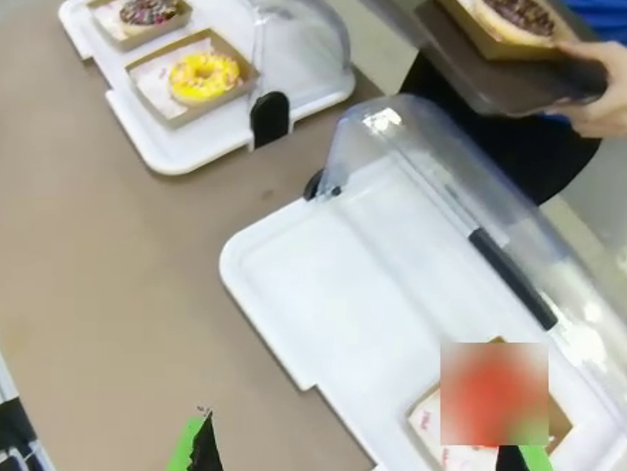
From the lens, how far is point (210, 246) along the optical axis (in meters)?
0.571

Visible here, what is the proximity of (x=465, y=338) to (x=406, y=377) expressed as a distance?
8.4cm

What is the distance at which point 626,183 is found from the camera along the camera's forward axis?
6.156ft

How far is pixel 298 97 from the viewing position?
2.133 ft

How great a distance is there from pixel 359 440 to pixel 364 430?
1.8 centimetres

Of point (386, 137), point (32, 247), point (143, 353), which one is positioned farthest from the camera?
point (32, 247)

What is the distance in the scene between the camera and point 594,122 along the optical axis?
412 millimetres

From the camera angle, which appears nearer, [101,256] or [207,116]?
[101,256]

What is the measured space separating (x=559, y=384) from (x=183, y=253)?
0.452 metres

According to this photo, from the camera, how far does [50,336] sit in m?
0.497

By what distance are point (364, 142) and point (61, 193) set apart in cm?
37.8

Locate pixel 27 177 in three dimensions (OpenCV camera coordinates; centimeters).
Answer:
(-36.7, -8.1, 59.3)

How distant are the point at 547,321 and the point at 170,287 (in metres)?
0.380

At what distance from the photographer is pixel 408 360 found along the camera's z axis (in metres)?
0.522

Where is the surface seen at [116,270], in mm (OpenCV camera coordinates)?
(-219, 35, 543)

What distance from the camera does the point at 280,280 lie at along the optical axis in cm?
55.0

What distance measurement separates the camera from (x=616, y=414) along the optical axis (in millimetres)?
333

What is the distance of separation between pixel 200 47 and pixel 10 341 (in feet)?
1.533

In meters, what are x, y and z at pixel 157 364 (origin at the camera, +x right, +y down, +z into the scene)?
(-0.160, 0.128, 0.497)

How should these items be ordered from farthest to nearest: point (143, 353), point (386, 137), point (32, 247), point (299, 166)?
point (299, 166)
point (32, 247)
point (143, 353)
point (386, 137)

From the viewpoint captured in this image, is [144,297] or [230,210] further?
[230,210]

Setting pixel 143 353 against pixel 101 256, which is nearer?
pixel 143 353

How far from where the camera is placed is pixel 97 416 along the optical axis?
462 mm
